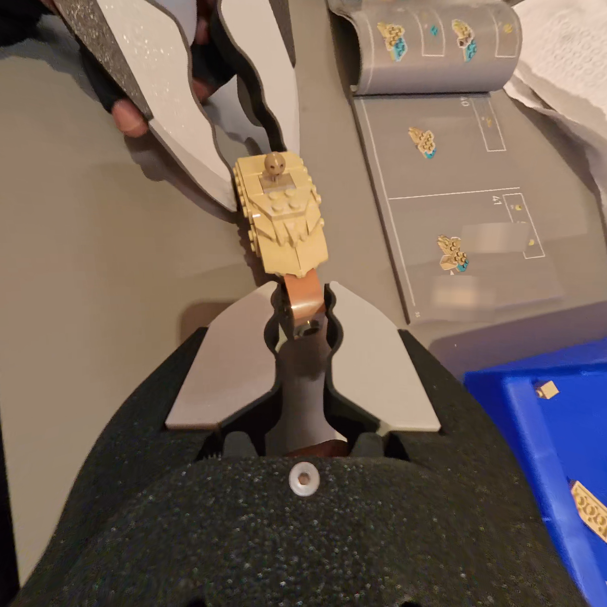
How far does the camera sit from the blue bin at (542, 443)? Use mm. It's about 115 mm away.
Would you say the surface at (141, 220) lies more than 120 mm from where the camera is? Yep
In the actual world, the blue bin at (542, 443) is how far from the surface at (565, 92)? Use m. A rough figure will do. Estimated: 0.28 m.
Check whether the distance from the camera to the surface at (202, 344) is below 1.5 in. Nope
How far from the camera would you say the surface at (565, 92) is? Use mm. About 213 mm from the camera.
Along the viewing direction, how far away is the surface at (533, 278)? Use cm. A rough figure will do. Its depth is about 19 cm.
